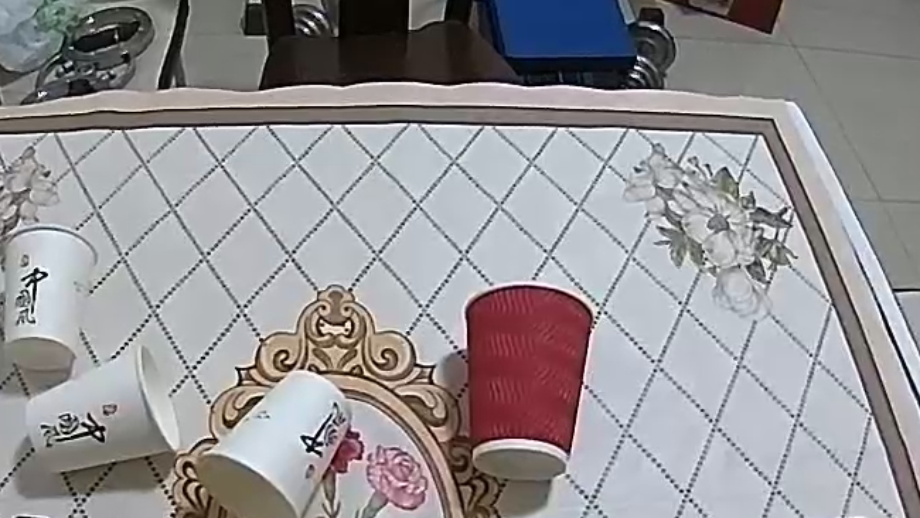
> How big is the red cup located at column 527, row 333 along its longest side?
12.4 cm
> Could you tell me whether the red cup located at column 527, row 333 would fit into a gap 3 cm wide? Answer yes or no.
No
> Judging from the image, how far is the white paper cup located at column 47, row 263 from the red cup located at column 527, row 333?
33.3 cm
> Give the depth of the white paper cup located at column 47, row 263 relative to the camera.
56.9 cm
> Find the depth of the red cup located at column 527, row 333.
54.2 cm
